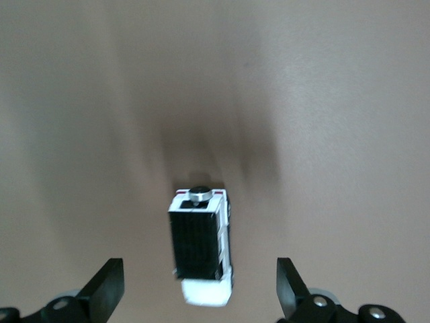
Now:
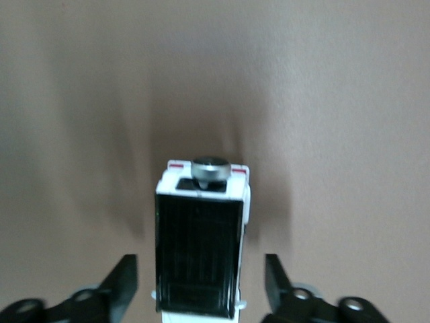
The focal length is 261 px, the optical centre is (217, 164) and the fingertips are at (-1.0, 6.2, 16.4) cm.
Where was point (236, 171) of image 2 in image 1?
[216, 193]
